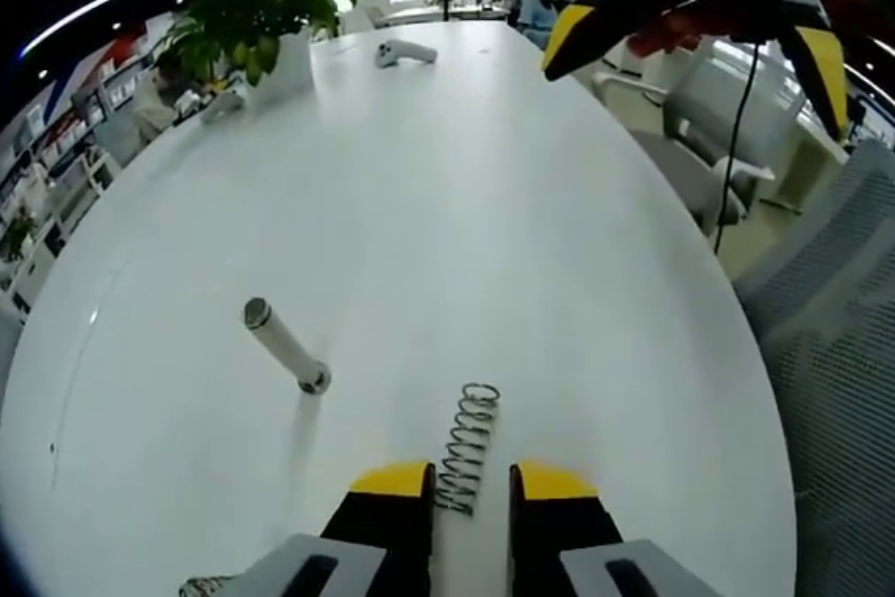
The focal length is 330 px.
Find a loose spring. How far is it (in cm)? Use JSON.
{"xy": [467, 446], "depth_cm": 12.8}
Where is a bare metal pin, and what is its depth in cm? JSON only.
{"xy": [283, 346], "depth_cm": 11.2}
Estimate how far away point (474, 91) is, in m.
0.366
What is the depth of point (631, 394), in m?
0.139
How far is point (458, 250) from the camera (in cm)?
19.1
